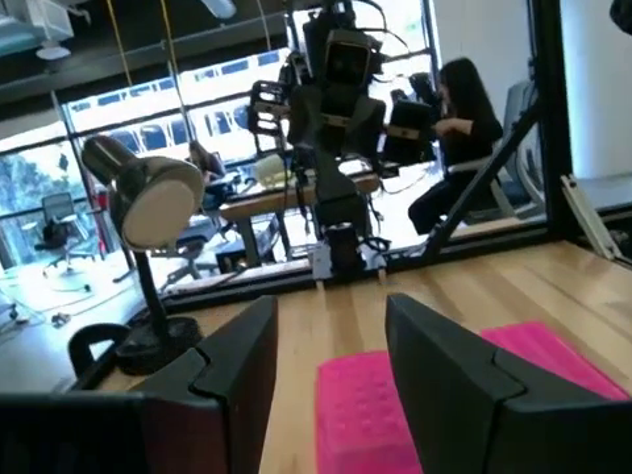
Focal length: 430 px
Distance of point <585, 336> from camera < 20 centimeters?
No
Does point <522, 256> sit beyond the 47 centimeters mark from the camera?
Yes
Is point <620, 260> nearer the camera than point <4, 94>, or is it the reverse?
Point <620, 260>
